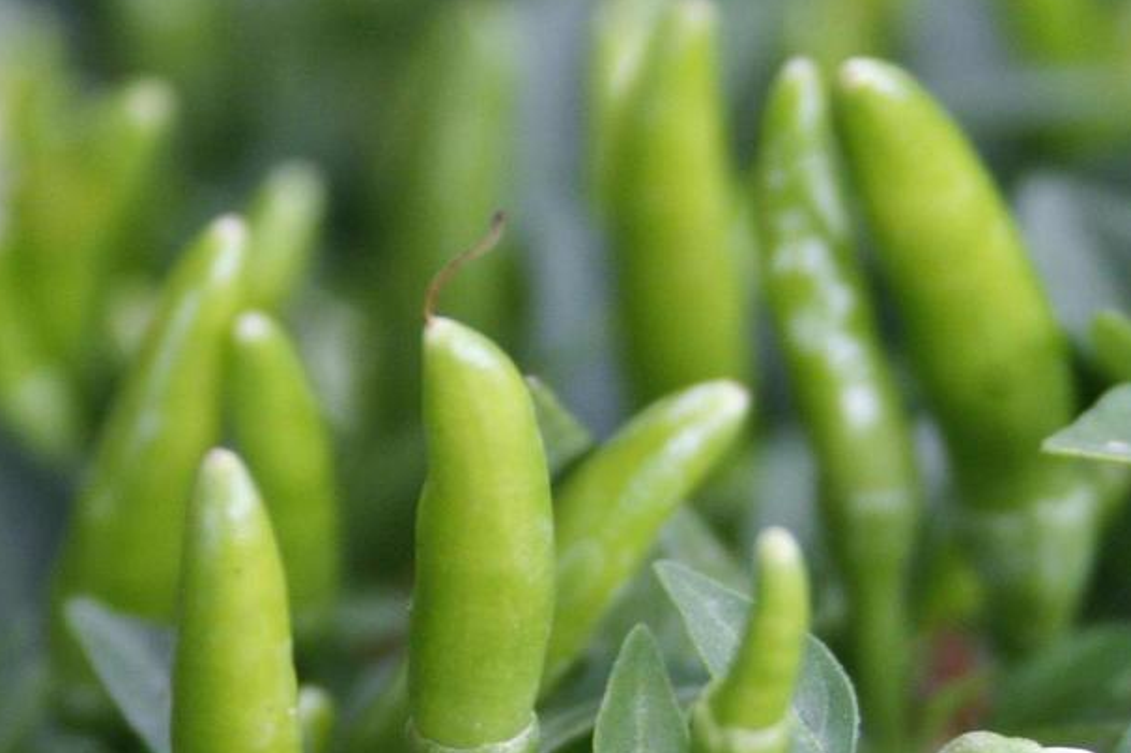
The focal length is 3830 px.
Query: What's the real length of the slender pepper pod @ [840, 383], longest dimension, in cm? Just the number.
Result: 5.0
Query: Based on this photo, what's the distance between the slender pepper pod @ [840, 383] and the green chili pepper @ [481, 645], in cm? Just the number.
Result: 5.0
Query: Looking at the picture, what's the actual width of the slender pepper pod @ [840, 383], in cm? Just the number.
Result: 0.7
